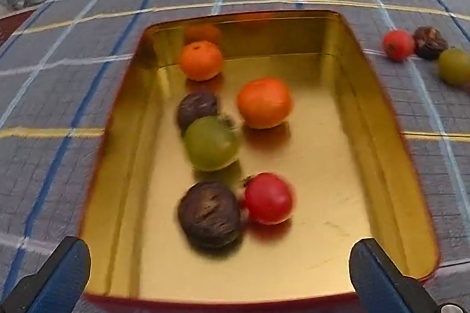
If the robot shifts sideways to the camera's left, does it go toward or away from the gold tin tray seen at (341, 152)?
away from
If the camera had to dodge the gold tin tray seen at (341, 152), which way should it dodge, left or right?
left
